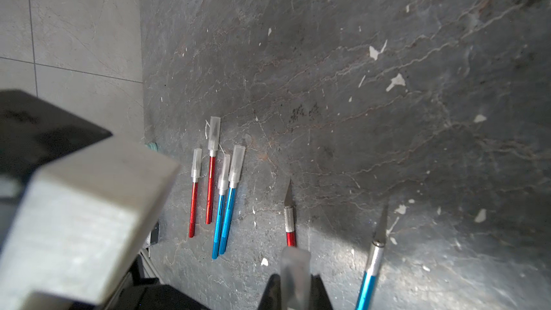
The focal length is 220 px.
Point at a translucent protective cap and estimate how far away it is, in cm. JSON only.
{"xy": [239, 150], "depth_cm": 23.9}
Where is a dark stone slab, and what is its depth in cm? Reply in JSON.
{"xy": [494, 132], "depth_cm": 10.3}
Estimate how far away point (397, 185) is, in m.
0.134
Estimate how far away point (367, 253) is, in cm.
15.1
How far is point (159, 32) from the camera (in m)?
0.421
